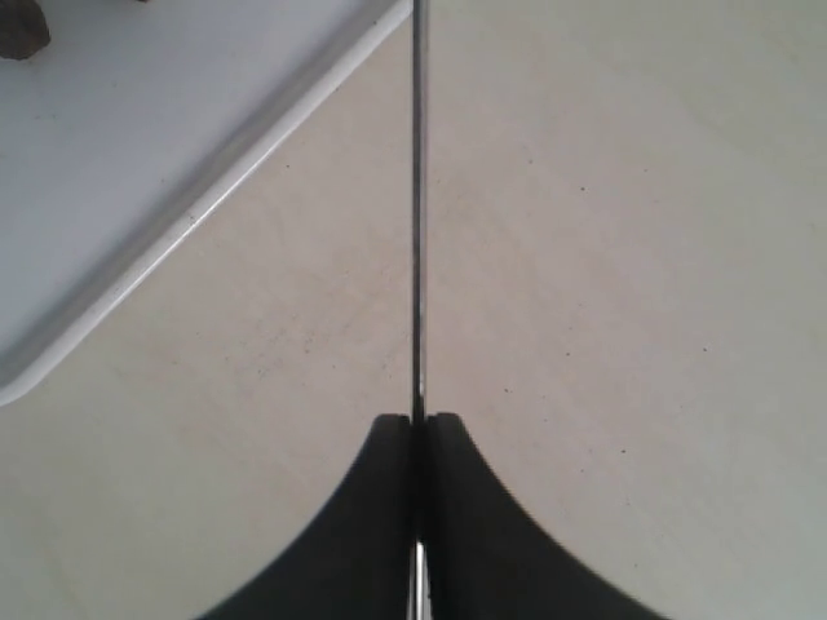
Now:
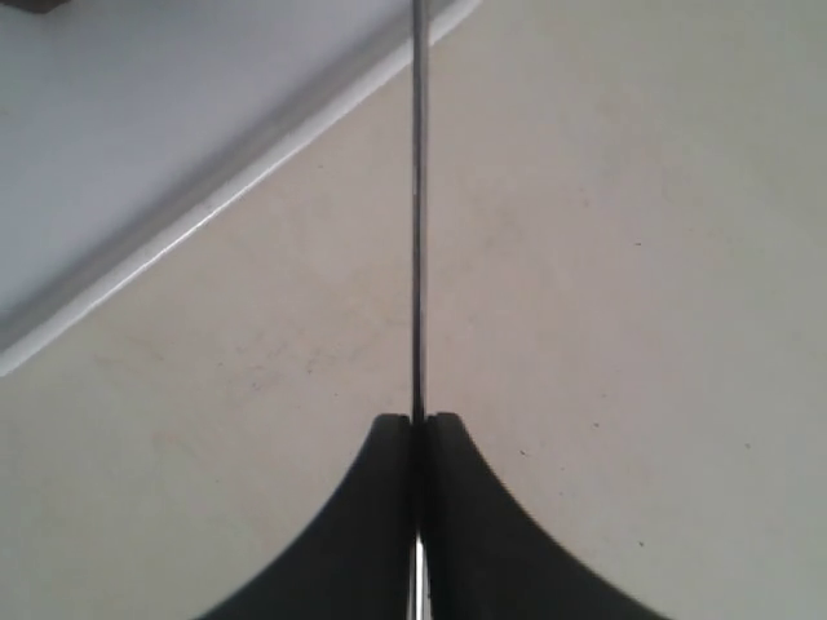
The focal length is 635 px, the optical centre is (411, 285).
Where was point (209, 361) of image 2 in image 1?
[215, 353]
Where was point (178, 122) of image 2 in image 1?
[158, 141]
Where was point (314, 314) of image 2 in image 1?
[304, 299]
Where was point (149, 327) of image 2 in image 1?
[156, 330]
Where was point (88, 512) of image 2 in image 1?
[124, 504]
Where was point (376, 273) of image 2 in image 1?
[356, 254]
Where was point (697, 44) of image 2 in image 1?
out of view
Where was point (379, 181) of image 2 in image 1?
[347, 170]
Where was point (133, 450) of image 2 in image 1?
[157, 443]
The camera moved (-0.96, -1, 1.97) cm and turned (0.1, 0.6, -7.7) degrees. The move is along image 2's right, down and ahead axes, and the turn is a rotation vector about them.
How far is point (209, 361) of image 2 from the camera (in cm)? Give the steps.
Match in image 1: (215, 353)
Lens distortion: small
With the camera's turn undone = (215, 353) rotated by (-0.1, -0.6, 7.7) degrees = (200, 327)
Shift in y = 327 - 361 = -34 px
Pixels from centre = 327 - 285 = 42 px
Depth = (focal length × move down - pixels from centre × move ahead) / shift = (635 × (-1) - 42 × 1.97) / (-34) = (-635 - 82.74) / (-34) = -717.74 / (-34) = 21.1 cm
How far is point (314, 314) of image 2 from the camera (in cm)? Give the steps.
Match in image 1: (304, 299)
Lens distortion: small
With the camera's turn undone = (304, 299) rotated by (-0.1, -0.6, 7.7) degrees = (296, 285)
Shift in y = 285 - 314 = -29 px
Pixels from centre = 285 - 285 = 0 px
Depth = (focal length × move down - pixels from centre × move ahead) / shift = (635 × (-1) - 0 × 1.97) / (-29) = (-635 - 0) / (-29) = -635 / (-29) = 21.9 cm
